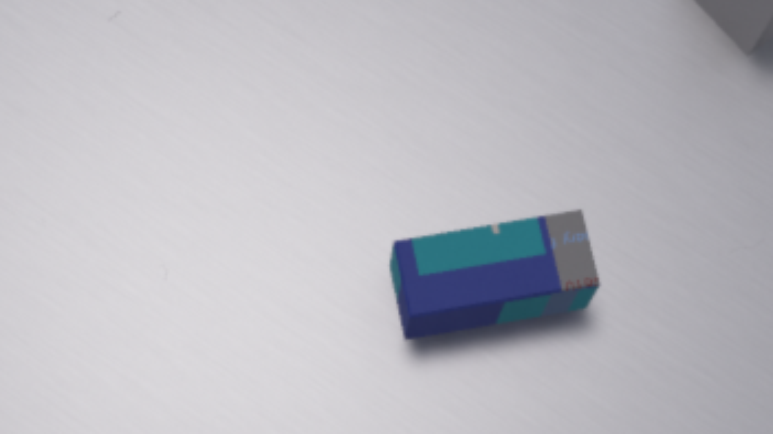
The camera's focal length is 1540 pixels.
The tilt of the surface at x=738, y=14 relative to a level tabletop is 90°.
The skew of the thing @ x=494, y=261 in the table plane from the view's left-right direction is 11°.
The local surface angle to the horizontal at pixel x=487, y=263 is 0°.
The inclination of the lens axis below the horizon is 69°.
